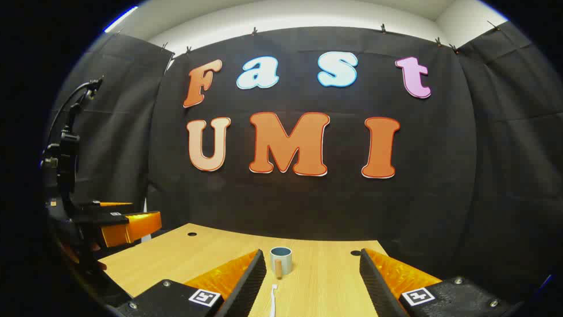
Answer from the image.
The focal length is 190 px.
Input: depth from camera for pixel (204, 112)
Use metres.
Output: 0.902 m, roughly.
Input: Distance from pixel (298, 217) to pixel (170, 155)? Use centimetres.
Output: 83.2 cm
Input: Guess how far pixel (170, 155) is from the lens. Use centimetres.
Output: 95.9 cm or so.
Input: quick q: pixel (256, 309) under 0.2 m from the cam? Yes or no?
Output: no
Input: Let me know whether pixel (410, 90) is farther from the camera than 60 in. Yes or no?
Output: no
